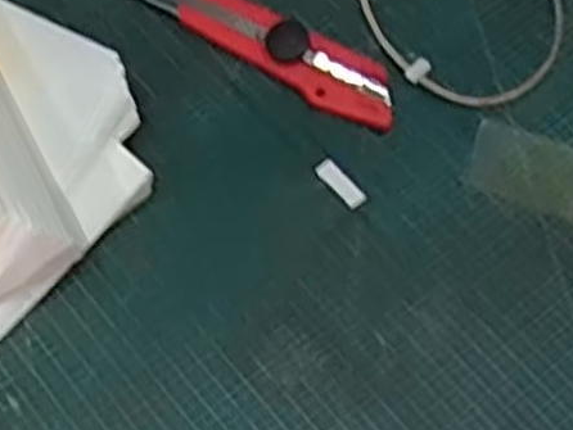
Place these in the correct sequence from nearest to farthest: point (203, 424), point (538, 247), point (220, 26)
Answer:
point (203, 424), point (538, 247), point (220, 26)

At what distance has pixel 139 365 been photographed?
42.5 cm

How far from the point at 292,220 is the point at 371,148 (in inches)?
2.21

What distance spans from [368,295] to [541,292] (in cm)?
8.0

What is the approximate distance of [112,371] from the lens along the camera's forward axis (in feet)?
1.39

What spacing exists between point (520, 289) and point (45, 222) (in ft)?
0.71

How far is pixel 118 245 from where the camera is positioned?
45.4cm

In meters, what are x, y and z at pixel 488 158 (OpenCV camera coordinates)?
(0.100, -0.028, 0.481)

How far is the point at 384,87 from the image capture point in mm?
493

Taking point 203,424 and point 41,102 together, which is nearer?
point 203,424

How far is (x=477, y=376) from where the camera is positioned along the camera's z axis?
42.5 cm

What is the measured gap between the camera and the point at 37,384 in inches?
16.55

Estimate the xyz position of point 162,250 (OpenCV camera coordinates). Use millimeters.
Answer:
(-58, 17, 453)

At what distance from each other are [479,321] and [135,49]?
0.23m

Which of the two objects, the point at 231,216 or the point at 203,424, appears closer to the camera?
the point at 203,424

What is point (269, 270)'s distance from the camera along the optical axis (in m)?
0.45

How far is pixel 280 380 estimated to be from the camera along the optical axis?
16.60 inches

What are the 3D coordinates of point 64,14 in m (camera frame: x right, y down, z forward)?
(-0.118, -0.106, 0.514)

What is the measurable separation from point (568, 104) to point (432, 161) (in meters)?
0.08

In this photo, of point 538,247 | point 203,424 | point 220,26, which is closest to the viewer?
point 203,424

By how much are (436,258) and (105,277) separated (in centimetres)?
15.4

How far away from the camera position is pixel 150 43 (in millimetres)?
509

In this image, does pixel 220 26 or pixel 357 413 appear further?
pixel 220 26
